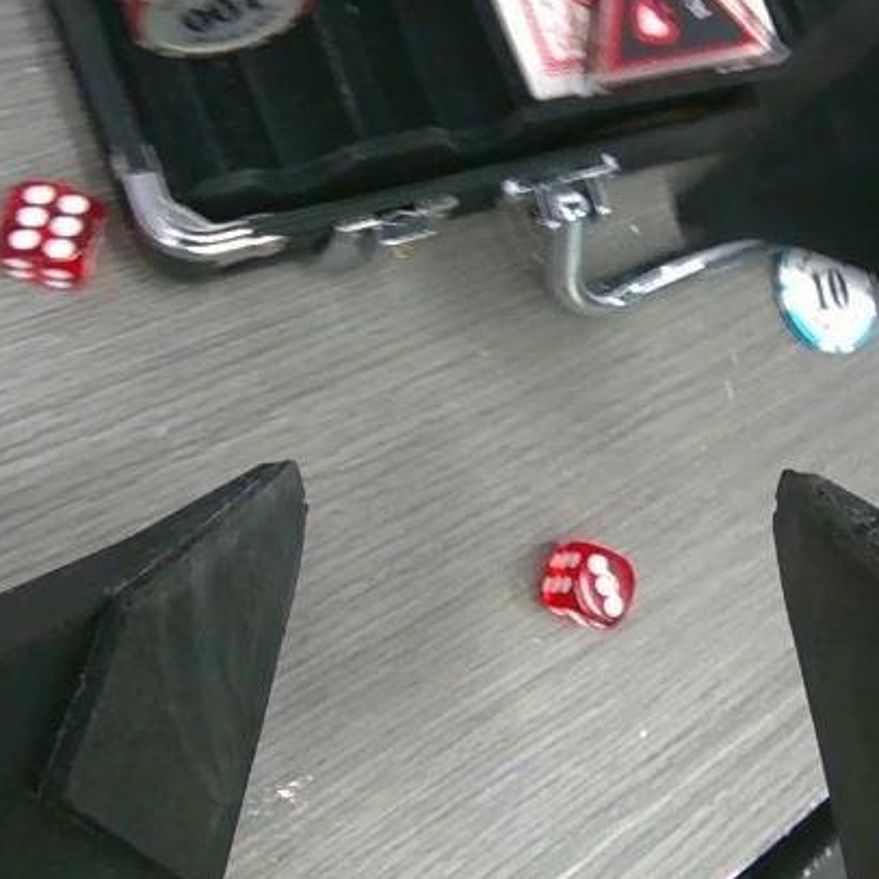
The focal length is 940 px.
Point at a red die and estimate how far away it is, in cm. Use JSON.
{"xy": [587, 585], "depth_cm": 22.9}
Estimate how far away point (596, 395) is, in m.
0.26
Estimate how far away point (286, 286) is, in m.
0.23
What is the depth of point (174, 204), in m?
0.19
